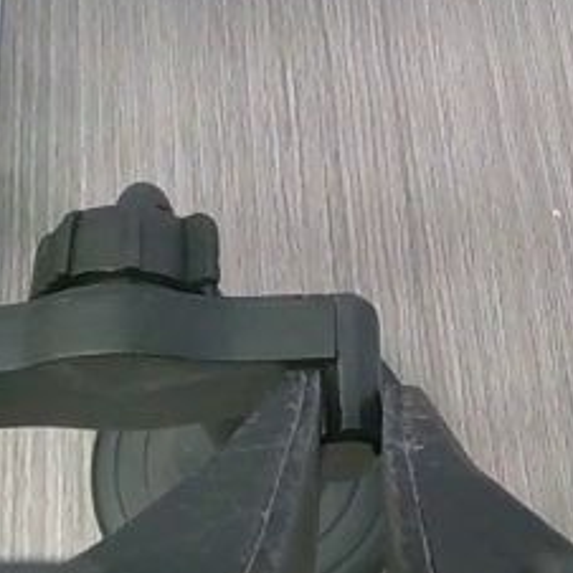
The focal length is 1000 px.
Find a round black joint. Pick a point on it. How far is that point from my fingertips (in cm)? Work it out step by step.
Where the fingertips would meet: pixel (347, 408), depth ~ 14.9 cm
Round black joint: pixel (135, 239), depth ~ 14.9 cm
Forward = object depth - fingertip depth = 14.9 - 14.9 = 0.0 cm
Right of the fingertips ~ -3.2 cm
Down from the fingertips ~ -2.5 cm
Total distance = sqrt(forward**2 + right**2 + down**2) = sqrt(0.0**2 + (-3.2)**2 + (-2.5)**2) = 4.1 cm
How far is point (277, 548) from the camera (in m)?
0.09
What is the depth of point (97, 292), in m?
0.14
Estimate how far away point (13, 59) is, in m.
0.41
